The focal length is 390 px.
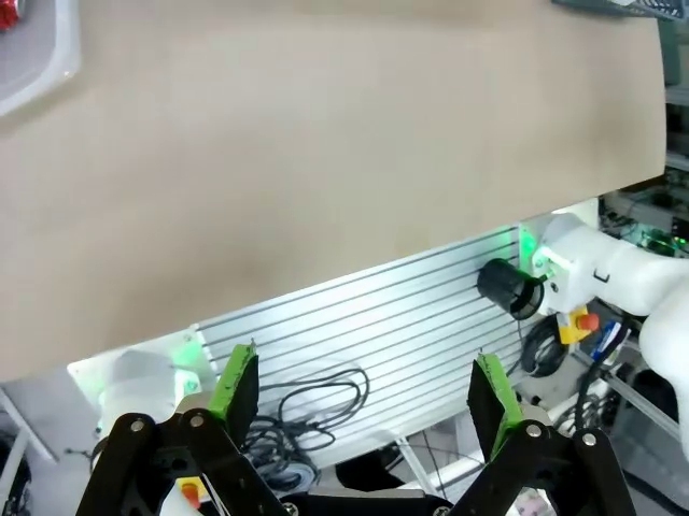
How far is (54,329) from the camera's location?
0.36 meters

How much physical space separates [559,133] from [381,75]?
0.28 meters

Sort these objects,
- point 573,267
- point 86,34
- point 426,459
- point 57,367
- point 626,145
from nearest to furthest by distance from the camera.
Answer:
1. point 86,34
2. point 57,367
3. point 626,145
4. point 573,267
5. point 426,459

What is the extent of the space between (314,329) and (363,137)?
340mm

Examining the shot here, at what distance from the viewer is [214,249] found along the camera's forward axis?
15.41 inches

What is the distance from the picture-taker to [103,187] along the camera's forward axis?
33.3 centimetres

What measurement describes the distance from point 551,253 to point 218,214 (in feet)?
1.95

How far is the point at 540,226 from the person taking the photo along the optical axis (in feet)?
2.28

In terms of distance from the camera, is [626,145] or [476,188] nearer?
[476,188]

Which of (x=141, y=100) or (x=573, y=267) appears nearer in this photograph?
(x=141, y=100)

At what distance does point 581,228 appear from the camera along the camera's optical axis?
25.46 inches

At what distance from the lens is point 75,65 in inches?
11.03

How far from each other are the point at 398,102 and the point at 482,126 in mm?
116

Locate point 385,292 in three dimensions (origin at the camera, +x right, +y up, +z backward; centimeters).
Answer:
(6.9, -4.8, -64.4)

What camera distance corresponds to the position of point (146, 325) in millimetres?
395

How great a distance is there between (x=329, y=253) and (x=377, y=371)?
34.7 cm

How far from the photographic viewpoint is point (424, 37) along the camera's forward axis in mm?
374

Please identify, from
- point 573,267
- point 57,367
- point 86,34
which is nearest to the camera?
point 86,34

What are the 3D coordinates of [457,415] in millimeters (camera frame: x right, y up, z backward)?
(257, -347, -821)

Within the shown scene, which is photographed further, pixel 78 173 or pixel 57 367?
pixel 57 367

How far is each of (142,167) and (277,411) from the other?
1.569 ft

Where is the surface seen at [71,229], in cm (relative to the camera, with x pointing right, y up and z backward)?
(-28.3, 3.6, -33.5)

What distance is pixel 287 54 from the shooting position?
1.125ft
